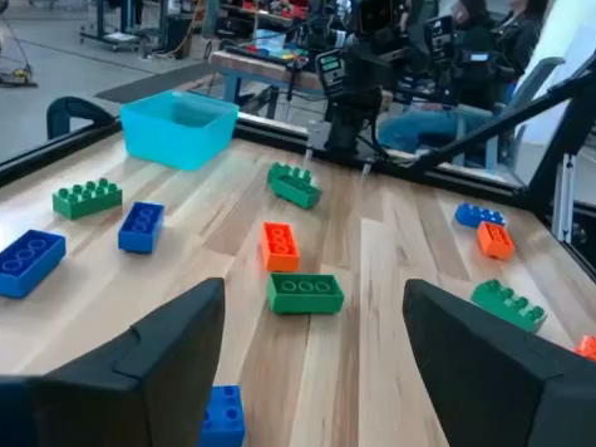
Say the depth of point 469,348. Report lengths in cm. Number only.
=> 7.7
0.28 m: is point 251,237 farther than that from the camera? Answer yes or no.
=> Yes
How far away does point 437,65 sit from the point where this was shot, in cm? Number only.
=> 53.5
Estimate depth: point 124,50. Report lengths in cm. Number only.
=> 527.5
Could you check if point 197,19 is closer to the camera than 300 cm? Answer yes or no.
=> No
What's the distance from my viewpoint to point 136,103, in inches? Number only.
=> 23.4
